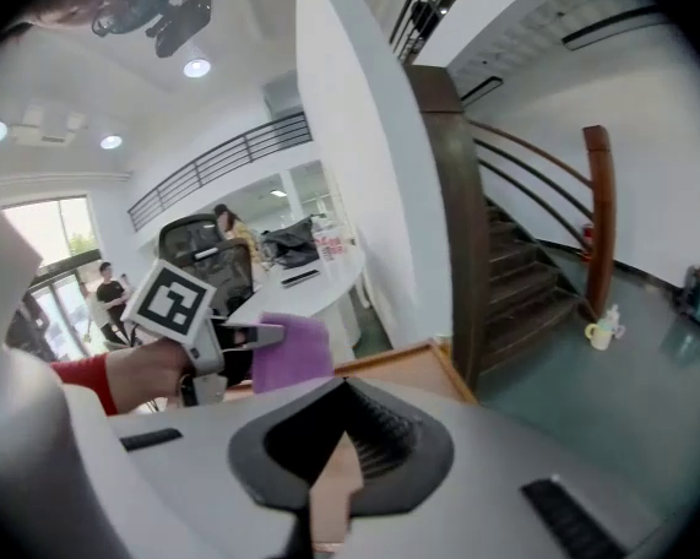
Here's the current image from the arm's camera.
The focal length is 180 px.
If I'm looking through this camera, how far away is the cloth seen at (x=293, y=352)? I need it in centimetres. 24.2 centimetres.
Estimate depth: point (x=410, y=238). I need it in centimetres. 44.5 centimetres.
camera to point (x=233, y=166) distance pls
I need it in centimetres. 339.0 centimetres.
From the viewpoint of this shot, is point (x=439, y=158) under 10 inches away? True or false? False.
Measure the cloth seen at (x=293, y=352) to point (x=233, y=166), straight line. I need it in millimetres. 4820 millimetres.
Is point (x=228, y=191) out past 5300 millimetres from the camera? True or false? False.
